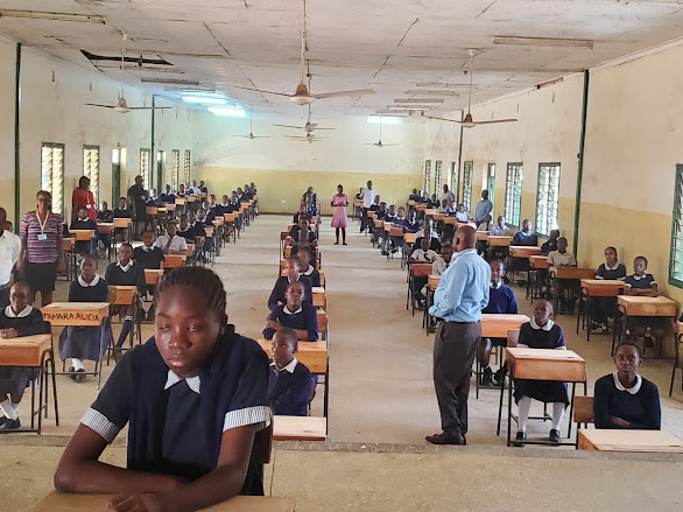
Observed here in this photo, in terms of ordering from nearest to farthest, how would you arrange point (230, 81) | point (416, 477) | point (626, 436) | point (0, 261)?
point (416, 477), point (626, 436), point (0, 261), point (230, 81)

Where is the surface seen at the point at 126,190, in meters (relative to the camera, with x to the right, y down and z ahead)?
(-4.93, -1.50, 17.97)

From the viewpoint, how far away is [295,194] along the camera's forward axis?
2786 cm

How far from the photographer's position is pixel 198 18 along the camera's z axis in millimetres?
8081

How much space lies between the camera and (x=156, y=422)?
1.83 metres

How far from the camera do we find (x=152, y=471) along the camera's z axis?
1.84m

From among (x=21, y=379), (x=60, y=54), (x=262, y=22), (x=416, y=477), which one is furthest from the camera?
(x=60, y=54)

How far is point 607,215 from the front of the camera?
34.0 feet

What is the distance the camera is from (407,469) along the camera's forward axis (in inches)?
139

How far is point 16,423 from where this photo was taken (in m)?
5.46

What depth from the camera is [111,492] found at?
1791 millimetres

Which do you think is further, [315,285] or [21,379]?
[315,285]

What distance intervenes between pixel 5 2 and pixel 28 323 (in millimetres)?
3629

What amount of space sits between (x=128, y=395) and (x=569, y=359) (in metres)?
4.06

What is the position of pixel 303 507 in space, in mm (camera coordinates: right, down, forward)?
(-149, 991, 3096)

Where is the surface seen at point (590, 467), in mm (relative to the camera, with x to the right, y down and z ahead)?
(1145, 970, 3581)

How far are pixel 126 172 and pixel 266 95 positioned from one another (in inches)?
143

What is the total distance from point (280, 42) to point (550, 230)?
5.83 m

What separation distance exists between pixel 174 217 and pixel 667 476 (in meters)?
16.0

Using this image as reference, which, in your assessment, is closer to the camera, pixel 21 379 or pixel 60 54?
pixel 21 379

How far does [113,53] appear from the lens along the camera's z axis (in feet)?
37.4

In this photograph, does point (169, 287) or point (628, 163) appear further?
point (628, 163)

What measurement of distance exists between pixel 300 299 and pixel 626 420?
8.35 feet
